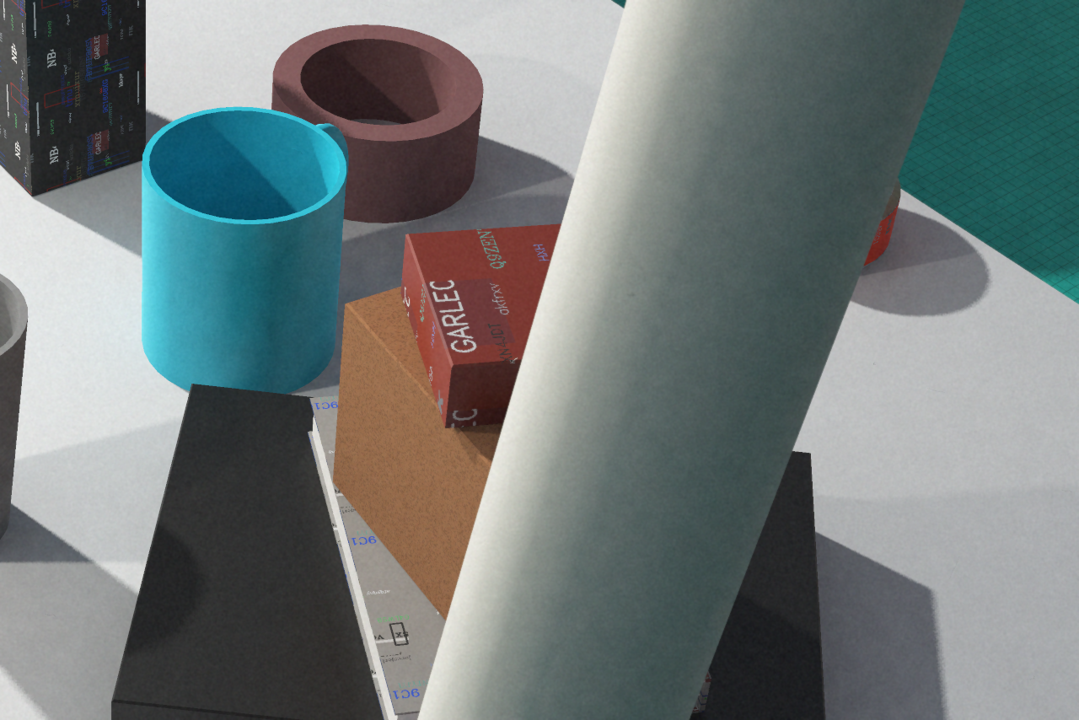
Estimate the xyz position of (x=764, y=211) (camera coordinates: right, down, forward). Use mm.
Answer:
(44, -29, 475)

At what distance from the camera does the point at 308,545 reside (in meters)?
0.938

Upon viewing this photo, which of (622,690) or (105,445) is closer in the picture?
(622,690)

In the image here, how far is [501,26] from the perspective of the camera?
1.320 m

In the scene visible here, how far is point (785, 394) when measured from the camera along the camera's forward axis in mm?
509

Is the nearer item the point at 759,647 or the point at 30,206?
the point at 759,647

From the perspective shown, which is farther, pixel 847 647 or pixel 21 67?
pixel 21 67

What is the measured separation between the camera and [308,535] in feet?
3.091

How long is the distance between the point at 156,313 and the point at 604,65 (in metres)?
0.350

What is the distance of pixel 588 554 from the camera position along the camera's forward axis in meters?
0.530

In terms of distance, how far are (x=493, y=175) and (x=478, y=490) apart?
15.79 inches

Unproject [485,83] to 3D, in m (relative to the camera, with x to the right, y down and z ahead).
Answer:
(-0.029, -0.146, 1.276)

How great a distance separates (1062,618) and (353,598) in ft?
0.992

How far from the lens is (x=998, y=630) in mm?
999

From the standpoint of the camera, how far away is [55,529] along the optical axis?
3.237ft

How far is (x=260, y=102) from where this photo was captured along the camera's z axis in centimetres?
124.0

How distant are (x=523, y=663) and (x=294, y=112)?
2.086 feet
